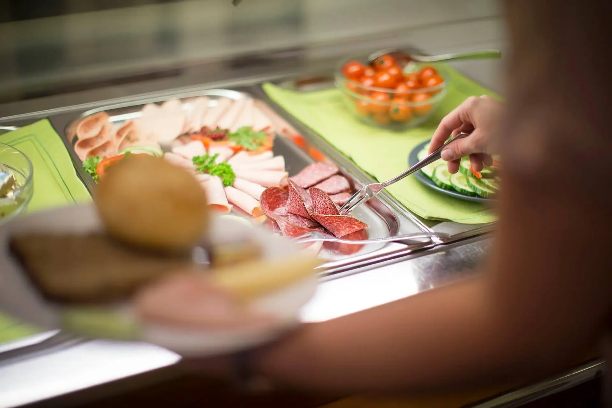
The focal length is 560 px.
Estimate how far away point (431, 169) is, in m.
1.285
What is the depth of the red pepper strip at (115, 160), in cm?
122.0
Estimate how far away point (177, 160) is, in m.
1.352
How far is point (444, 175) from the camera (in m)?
1.243
